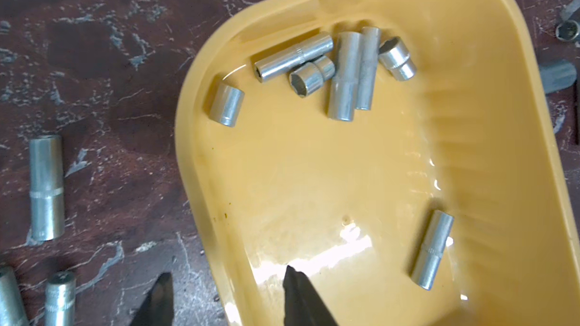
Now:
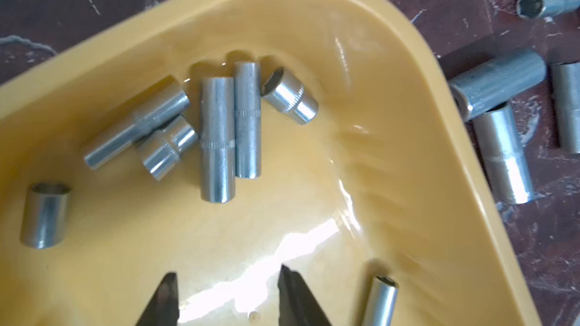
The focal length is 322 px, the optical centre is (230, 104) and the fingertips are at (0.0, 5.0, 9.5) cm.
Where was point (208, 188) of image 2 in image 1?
[336, 110]
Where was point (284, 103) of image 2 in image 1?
[393, 62]
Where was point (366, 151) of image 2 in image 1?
[449, 106]
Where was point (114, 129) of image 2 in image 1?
[281, 56]
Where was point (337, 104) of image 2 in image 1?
[430, 70]
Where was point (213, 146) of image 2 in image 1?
[344, 80]
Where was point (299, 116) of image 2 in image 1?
[401, 74]
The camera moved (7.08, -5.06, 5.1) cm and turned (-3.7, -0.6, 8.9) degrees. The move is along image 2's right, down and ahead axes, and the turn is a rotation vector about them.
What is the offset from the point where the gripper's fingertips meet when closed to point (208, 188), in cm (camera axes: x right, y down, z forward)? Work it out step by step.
Match in image 1: (336, 110)
Lens distortion: small
Without the rotation = (336, 110) rotated by (3.7, 0.6, -8.9) degrees = (338, 72)
Parallax in x = 338 - 208 = 130 px
Pixels from centre = 338 - 230 = 108 px
Depth = (focal length * move right - pixels from centre * move ahead) / parallax = (322 * 7.08 - 108 * 5.1) / 130 = (2279.76 - 550.8) / 130 = 1728.96 / 130 = 13.3 cm
Right of the camera ≈ -0.9 cm
Down from the camera ≈ 3.3 cm
From the fingertips = (right, down, depth) - fingertips = (-0.9, 3.3, 13.3) - (0.0, 5.0, 9.5) = (-0.9, -1.7, 3.8) cm
Would closing now pinch that exact spot? no
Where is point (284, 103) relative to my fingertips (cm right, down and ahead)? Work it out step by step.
Match in image 1: (393, 62)
Lens distortion: small
Without the rotation = (393, 62) rotated by (3.7, 0.6, -8.9) degrees = (389, 15)
Parallax in x = 389 - 284 = 105 px
Pixels from centre = 389 - 230 = 159 px
Depth = (focal length * move right - pixels from centre * move ahead) / parallax = (322 * 7.08 - 159 * 5.1) / 105 = (2279.76 - 810.9) / 105 = 1468.86 / 105 = 14.0 cm
Right of the camera = (x - centre x) * depth / focal length = (284 - 230) * 14.0 / 322 = 2.3 cm
Down from the camera = (y - centre y) * depth / focal length = (103 - 104) * 14.0 / 322 = 0.0 cm
From the fingertips = (right, down, depth) - fingertips = (2.3, 0.0, 14.0) - (0.0, 5.0, 9.5) = (2.3, -5.0, 4.5) cm
Would closing now pinch that exact spot? no
